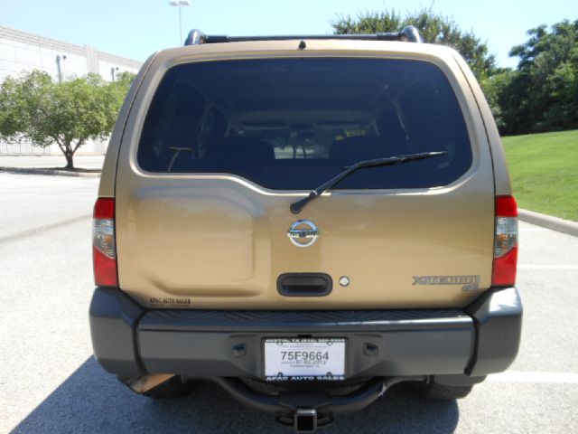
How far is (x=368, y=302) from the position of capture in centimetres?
195

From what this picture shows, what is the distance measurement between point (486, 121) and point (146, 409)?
2273 mm

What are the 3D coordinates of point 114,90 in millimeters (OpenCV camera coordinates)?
(-8697, -6270, 23422)

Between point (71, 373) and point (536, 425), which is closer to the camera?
point (536, 425)

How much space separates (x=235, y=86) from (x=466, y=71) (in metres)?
1.05

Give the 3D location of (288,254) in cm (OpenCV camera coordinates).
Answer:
(0, 15, 190)

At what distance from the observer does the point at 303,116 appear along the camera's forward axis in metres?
2.31

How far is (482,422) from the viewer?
2.46 m

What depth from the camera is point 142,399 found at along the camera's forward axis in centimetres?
271

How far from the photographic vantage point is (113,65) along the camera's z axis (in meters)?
52.6

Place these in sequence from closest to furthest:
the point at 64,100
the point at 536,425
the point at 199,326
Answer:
1. the point at 199,326
2. the point at 536,425
3. the point at 64,100

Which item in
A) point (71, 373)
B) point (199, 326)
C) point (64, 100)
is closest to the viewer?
point (199, 326)

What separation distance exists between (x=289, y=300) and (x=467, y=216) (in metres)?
0.80

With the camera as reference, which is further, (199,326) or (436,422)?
(436,422)

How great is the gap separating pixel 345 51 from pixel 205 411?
1.98 meters

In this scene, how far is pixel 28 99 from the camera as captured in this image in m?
22.0

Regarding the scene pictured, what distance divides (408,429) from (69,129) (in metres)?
23.1

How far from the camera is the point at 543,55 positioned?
177 ft

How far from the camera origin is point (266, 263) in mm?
1915

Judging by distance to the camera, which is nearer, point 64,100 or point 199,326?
point 199,326

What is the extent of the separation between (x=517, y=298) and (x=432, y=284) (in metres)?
0.37

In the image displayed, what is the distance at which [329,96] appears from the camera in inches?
86.7

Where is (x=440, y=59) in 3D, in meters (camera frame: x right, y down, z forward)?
(0.67, -0.70, 2.10)
